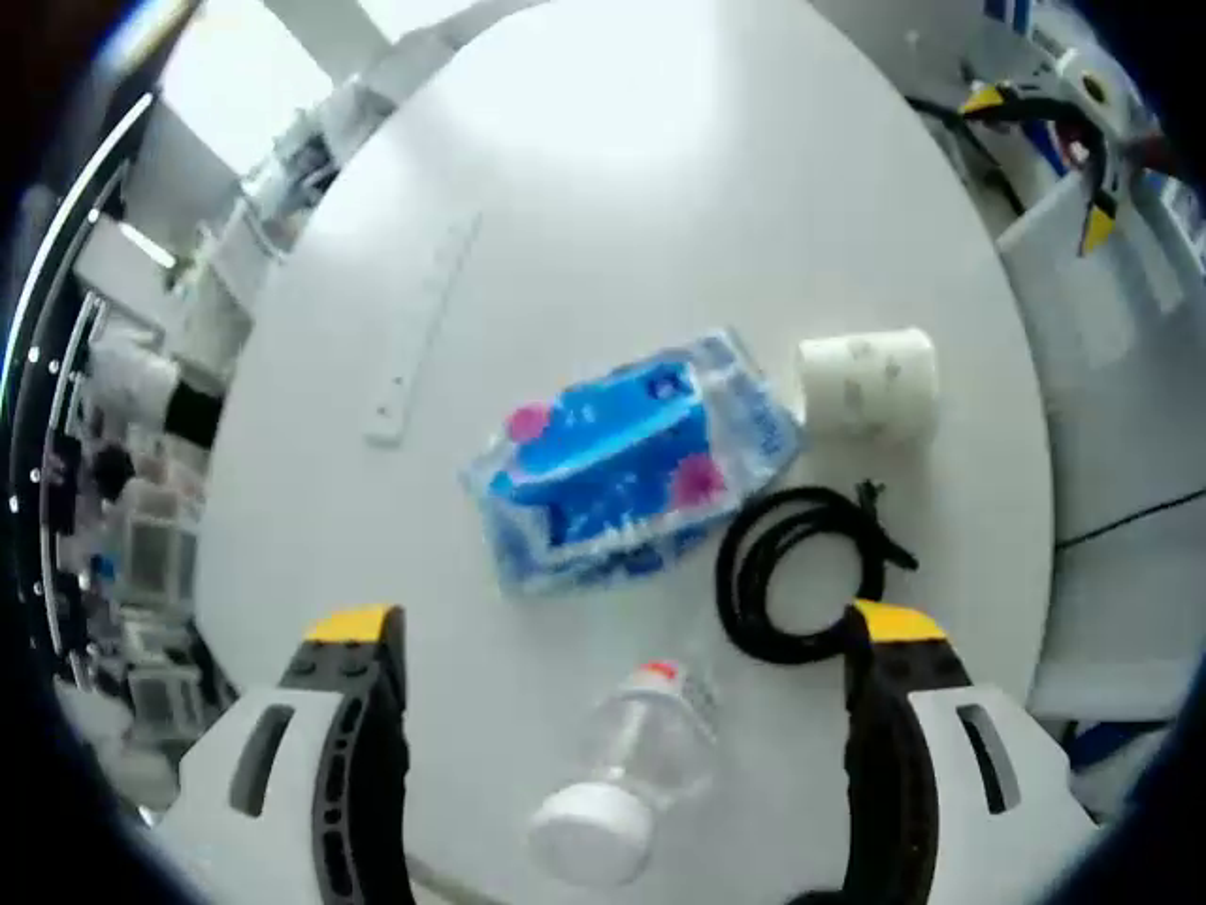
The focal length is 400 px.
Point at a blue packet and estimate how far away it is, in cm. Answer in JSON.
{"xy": [600, 481], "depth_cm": 22.3}
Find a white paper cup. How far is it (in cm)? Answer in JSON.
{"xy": [869, 385], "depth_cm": 18.9}
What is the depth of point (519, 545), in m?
0.236
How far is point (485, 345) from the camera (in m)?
0.332
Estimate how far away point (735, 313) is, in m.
0.282
